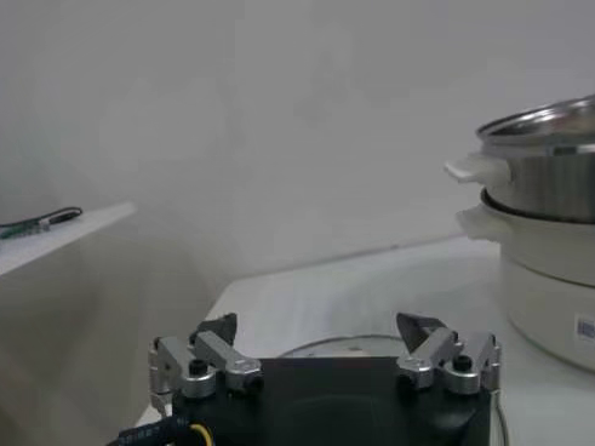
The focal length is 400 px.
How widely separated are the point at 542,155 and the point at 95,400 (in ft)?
3.500

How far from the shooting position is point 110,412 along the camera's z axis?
0.968 m

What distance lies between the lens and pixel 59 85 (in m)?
0.756

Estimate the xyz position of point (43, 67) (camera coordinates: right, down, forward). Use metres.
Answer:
(-0.483, -0.295, 0.751)

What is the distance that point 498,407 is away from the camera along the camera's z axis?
339 mm

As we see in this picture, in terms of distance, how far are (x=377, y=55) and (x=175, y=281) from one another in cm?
59.7

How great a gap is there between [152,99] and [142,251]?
1.014 feet

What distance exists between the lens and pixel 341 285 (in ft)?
2.179

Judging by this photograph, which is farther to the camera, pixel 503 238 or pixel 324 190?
pixel 324 190

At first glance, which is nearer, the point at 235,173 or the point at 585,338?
the point at 585,338

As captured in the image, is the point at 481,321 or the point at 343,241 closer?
the point at 481,321

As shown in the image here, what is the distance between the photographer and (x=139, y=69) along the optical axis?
73.3 cm

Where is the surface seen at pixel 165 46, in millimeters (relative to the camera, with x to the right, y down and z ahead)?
(-238, -317, 716)

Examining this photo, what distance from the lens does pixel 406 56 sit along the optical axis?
2.220 feet

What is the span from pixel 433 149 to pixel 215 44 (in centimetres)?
43.2

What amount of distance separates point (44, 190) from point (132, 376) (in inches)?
18.21

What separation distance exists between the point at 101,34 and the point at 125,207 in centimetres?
31.8

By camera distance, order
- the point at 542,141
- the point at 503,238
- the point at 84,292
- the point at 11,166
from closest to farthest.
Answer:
1. the point at 542,141
2. the point at 503,238
3. the point at 11,166
4. the point at 84,292

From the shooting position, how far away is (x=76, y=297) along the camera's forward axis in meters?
0.889

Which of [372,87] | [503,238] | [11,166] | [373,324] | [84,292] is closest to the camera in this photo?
[503,238]

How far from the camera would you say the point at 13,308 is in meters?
0.918

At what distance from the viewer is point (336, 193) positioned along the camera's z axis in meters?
0.756

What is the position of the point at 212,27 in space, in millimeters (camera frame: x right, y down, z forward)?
(-149, -343, 699)
